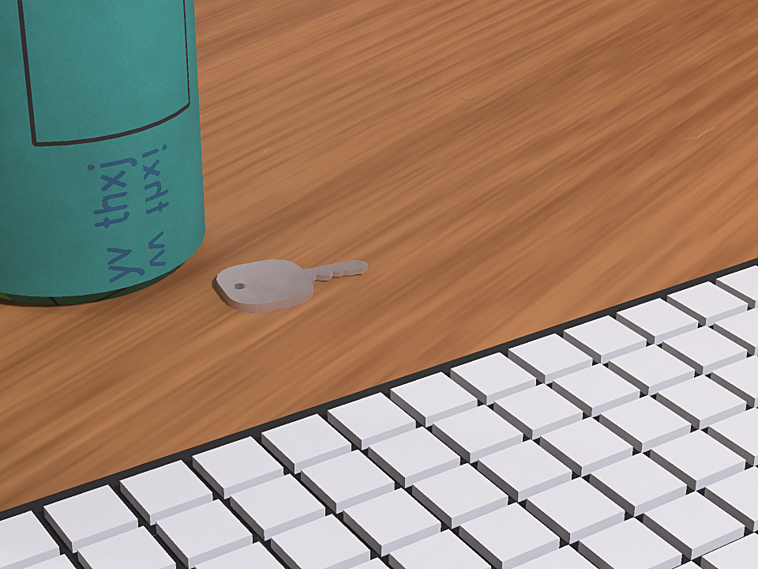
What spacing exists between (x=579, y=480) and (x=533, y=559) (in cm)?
3.3

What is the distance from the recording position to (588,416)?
40.5 centimetres

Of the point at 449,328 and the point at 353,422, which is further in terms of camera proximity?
the point at 449,328

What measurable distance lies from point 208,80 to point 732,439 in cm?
33.2

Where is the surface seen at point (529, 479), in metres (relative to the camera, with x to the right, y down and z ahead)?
(0.035, 0.046, 0.375)

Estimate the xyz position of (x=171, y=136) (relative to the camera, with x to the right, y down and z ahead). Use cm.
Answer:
(-6.2, -4.4, 47.6)

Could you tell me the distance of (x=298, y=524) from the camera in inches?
14.27

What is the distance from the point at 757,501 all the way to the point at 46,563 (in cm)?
16.1

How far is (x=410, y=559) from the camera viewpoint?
348 millimetres

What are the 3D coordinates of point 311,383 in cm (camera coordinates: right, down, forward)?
(-1.9, 2.8, 44.6)

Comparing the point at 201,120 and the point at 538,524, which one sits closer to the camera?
the point at 538,524

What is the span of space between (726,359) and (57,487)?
0.585ft

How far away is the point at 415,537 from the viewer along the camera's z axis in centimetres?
35.8

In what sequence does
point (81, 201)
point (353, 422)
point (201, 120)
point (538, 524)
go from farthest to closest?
point (201, 120)
point (81, 201)
point (353, 422)
point (538, 524)

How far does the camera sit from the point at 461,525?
0.359 metres

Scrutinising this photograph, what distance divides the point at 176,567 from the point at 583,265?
0.206 m

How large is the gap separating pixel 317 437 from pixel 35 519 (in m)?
0.071

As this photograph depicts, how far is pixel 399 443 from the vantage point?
38.9cm

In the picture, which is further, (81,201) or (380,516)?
(81,201)

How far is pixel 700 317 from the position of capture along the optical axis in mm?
447

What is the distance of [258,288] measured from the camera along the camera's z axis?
48.9cm

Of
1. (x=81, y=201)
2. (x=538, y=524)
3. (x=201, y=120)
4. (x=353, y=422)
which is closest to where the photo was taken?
(x=538, y=524)

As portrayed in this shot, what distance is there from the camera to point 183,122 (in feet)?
1.577
